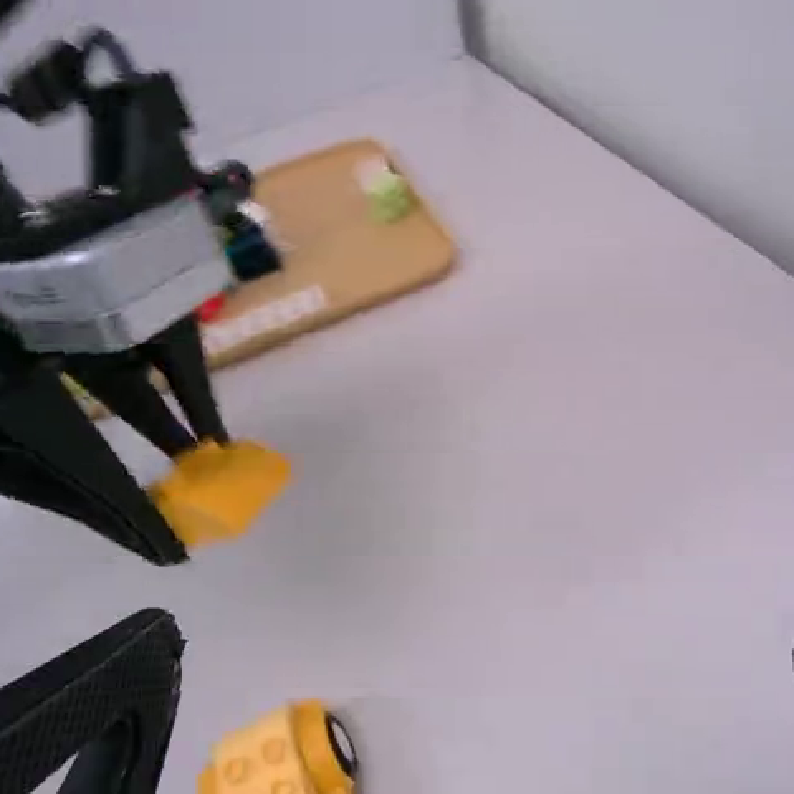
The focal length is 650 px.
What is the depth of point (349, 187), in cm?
62.8
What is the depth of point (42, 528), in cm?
40.9
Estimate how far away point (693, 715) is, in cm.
27.8
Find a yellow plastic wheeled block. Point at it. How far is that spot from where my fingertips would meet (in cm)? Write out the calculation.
Where the fingertips would meet: pixel (492, 642), depth: about 9.5 cm
Yellow plastic wheeled block: pixel (215, 492), depth: about 21.1 cm
Forward = object depth - fingertip depth = 21.1 - 9.5 = 11.6 cm
Right of the fingertips: about -9.0 cm
Down from the fingertips: about -0.6 cm
Distance = sqrt(forward^2 + right^2 + down^2) = sqrt(11.6^2 + (-9.0)^2 + (-0.6)^2) = 14.7 cm
